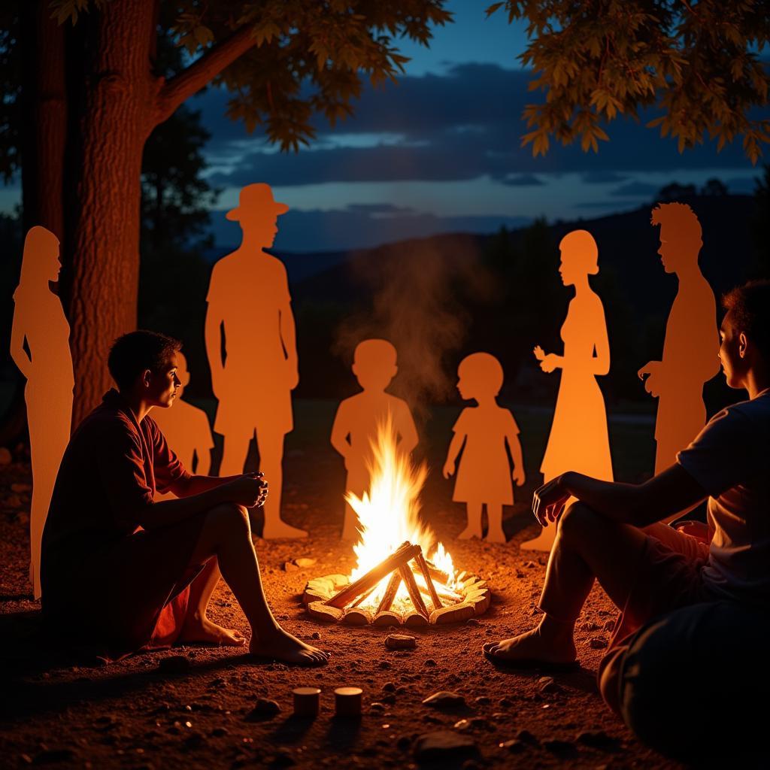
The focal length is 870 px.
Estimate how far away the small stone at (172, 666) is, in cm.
442.2
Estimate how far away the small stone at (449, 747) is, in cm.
352.7
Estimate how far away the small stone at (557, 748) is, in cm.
359.2
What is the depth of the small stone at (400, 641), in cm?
514.5
